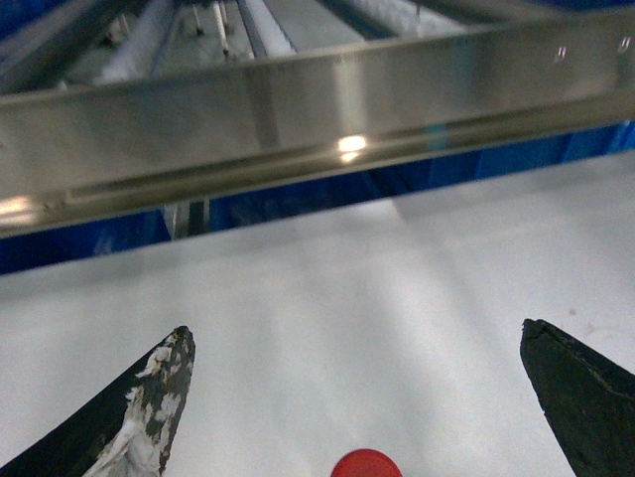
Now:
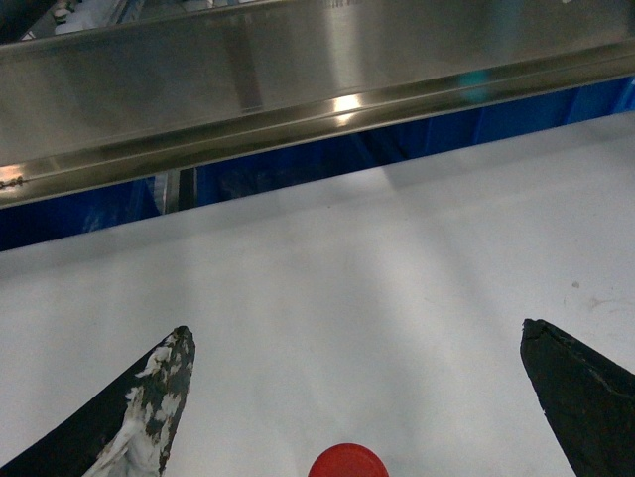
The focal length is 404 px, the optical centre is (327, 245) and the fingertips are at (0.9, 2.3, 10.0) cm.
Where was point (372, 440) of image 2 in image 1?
[384, 451]
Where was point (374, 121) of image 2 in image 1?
[380, 159]
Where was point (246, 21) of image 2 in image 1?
[265, 74]
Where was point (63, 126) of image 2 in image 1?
[87, 161]
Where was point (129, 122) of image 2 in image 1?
[148, 158]
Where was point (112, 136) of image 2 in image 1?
[132, 170]
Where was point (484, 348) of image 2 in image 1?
[489, 369]
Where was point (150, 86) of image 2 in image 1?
[170, 128]
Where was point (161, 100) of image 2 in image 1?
[180, 139]
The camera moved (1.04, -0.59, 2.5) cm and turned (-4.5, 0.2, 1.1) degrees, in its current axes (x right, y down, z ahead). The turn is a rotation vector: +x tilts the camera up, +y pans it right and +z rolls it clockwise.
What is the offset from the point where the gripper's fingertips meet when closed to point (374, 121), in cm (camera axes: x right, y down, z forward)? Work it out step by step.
Match in image 1: (380, 159)
Lens distortion: small, but the parallax is too slight for a reliable depth
Estimated depth: about 30.9 cm
Right of the camera = (x - centre x) * depth / focal length = (374 - 327) * 30.9 / 404 = 3.6 cm
Down from the camera = (y - centre y) * depth / focal length = (121 - 245) * 30.9 / 404 = -9.5 cm
Offset = (right, down, depth) - fingertips = (3.6, -9.5, 30.9) - (0.9, 2.3, 10.0) = (2.7, -11.8, 20.9) cm
Would closing now pinch that exact spot? no
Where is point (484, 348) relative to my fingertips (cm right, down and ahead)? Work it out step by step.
Match in image 1: (489, 369)
Lens distortion: small
Without the rotation = (489, 369) rotated by (4.5, -0.2, -1.1) degrees = (486, 332)
Shift in y = 332 - 348 = -16 px
Pixels from centre = 332 - 245 = 87 px
Depth = (focal length * move down - pixels from centre * move ahead) / shift = (404 * (-0.59) - 87 * 2.5) / (-16) = (-238.36 - 217.5) / (-16) = -455.86 / (-16) = 28.5 cm
Right of the camera = (x - centre x) * depth / focal length = (484 - 327) * 28.5 / 404 = 11.1 cm
Down from the camera = (y - centre y) * depth / focal length = (348 - 245) * 28.5 / 404 = 7.3 cm
Offset = (right, down, depth) - fingertips = (11.1, 7.3, 28.5) - (0.9, 2.3, 10.0) = (10.2, 5.0, 18.5) cm
Would closing now pinch that exact spot? no
